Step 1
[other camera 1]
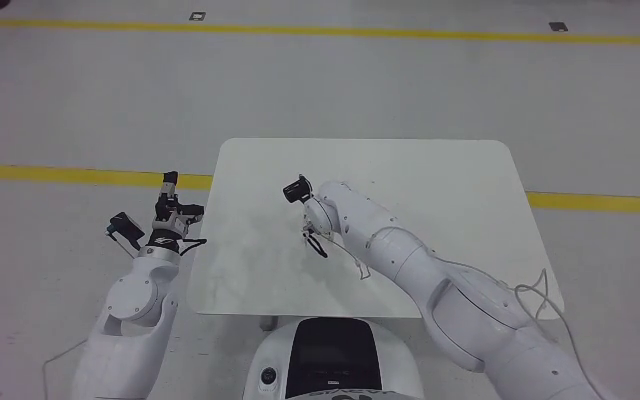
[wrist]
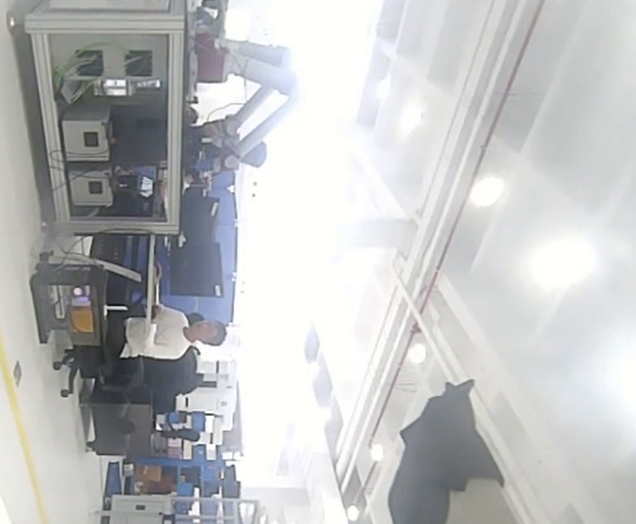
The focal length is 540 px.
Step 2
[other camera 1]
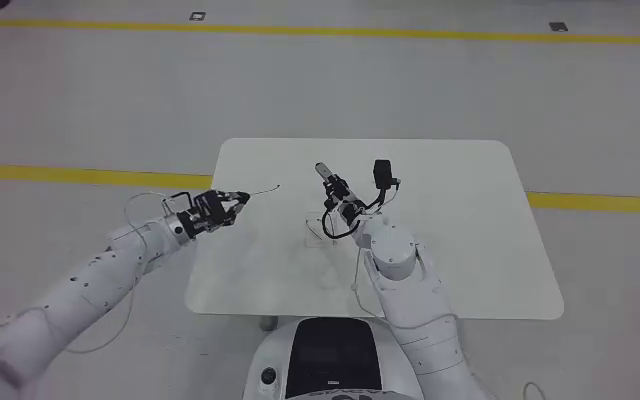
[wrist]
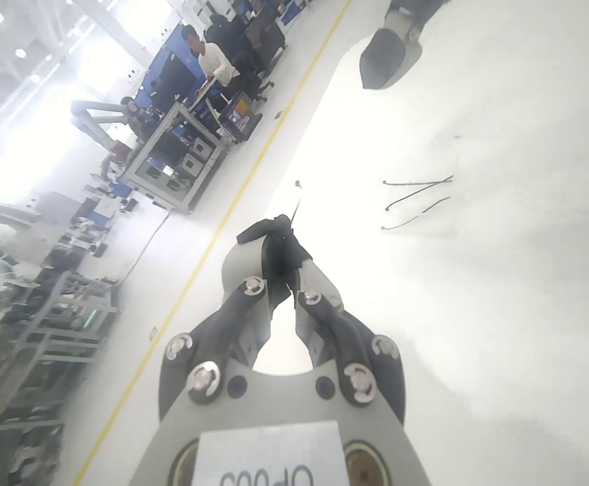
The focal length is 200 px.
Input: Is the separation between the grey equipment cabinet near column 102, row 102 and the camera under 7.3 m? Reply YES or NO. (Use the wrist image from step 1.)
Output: YES
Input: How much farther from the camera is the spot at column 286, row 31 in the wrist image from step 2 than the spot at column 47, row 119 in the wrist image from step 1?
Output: 1.48 m
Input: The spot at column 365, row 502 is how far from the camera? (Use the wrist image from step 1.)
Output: roughly 6.76 m
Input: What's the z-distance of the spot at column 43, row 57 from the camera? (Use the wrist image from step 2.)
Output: roughly 4.27 m
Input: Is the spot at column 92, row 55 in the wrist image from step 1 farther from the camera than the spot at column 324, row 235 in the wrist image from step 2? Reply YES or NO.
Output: YES
